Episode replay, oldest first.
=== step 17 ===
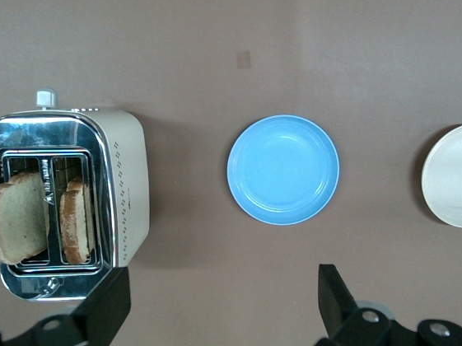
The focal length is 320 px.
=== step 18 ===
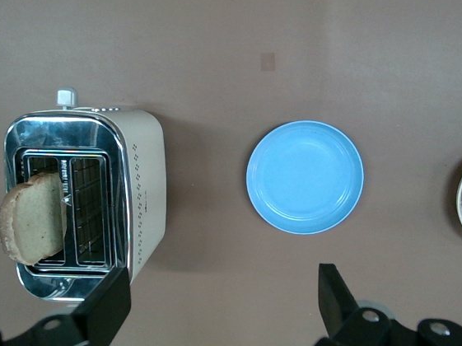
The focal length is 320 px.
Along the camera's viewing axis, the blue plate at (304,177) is 21.8 inches out.
